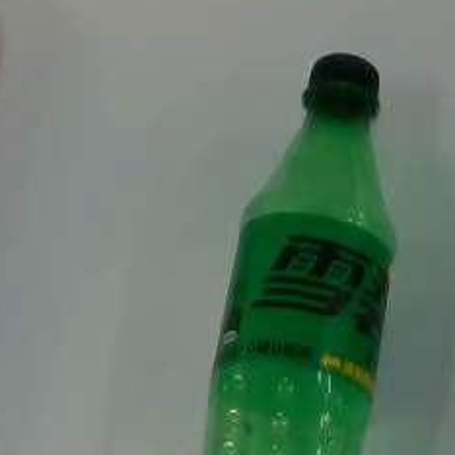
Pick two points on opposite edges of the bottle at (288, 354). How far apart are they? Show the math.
Physical span ~ 5.7 cm
Opposite edges: (219, 340), (373, 372)
Apparent span = sqrt((373 - 219)**2 + (372 - 340)**2) = 157 px
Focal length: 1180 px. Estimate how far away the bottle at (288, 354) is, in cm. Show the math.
Distance = focal length * physical span / apparent span = 1180 * 5.7 / 157 = 42.8 cm
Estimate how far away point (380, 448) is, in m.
0.464
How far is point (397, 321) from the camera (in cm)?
48.3
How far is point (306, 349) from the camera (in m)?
0.416
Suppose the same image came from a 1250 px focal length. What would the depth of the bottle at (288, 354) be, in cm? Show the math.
Distance = focal length * physical span / apparent span = 1250 * 5.7 / 157 = 45.4 cm
